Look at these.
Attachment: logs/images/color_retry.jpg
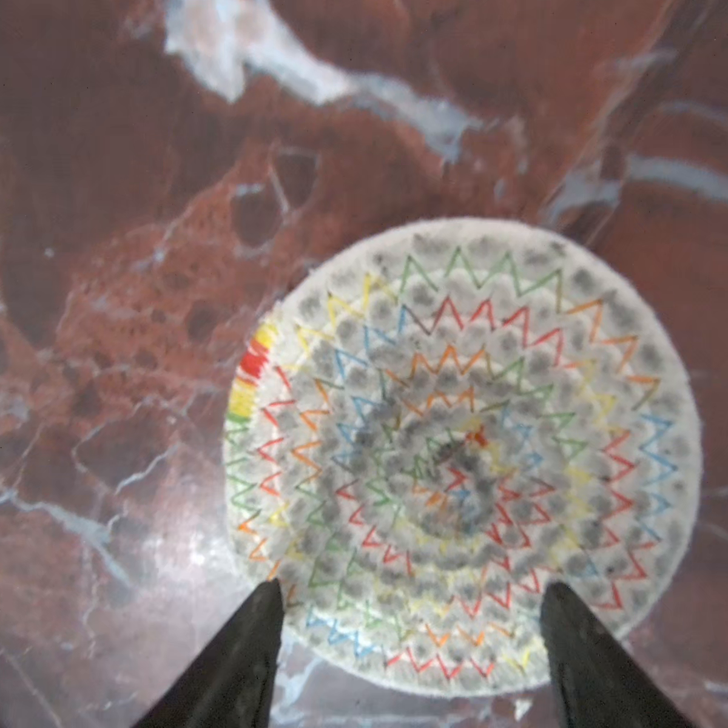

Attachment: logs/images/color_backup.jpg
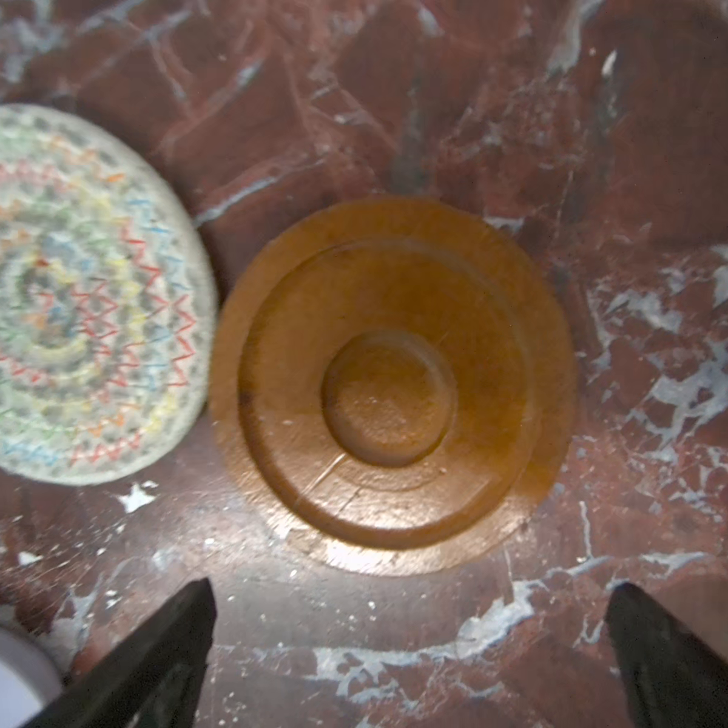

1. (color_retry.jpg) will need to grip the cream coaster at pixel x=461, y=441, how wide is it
9.9 centimeters.
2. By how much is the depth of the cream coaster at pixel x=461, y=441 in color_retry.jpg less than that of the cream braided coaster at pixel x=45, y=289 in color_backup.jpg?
3.7 centimeters.
